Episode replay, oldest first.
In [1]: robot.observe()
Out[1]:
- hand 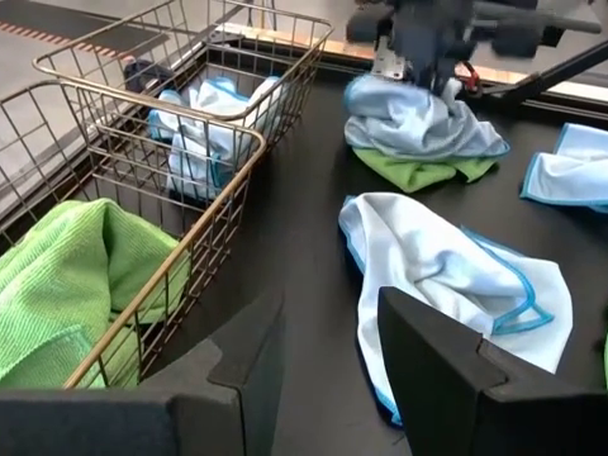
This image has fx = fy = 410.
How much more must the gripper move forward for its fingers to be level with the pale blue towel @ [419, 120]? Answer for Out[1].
390 mm
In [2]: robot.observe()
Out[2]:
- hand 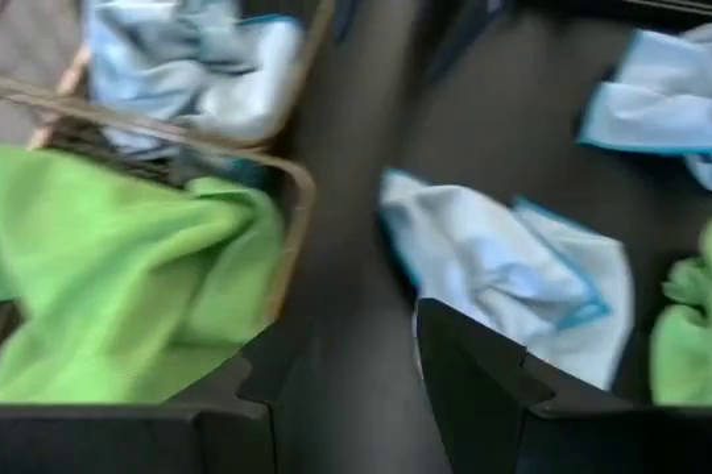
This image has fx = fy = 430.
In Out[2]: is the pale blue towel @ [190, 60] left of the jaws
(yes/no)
yes
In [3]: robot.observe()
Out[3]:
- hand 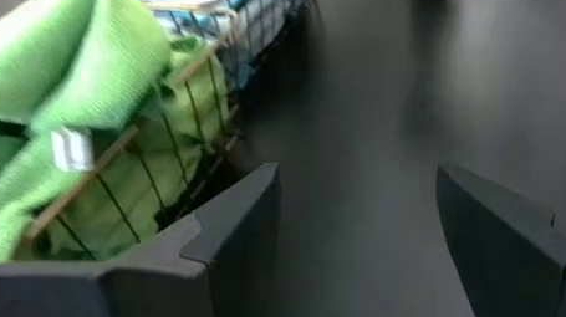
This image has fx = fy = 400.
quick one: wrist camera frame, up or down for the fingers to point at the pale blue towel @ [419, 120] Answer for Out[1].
up
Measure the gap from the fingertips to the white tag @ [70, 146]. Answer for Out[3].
168 mm
